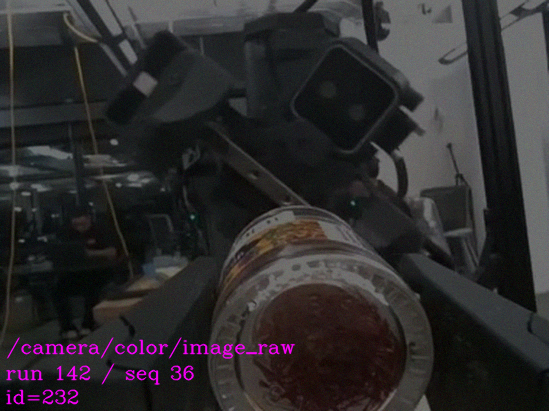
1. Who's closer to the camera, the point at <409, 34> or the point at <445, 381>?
The point at <445, 381>.
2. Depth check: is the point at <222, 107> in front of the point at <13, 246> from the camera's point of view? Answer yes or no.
Yes.
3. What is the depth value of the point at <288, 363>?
About 0.08 metres.
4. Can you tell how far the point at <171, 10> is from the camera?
About 3.90 metres.
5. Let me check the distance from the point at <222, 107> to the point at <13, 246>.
About 4.75 metres.
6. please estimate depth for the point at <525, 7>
About 3.72 metres.
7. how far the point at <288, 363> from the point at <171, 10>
About 4.26 metres.
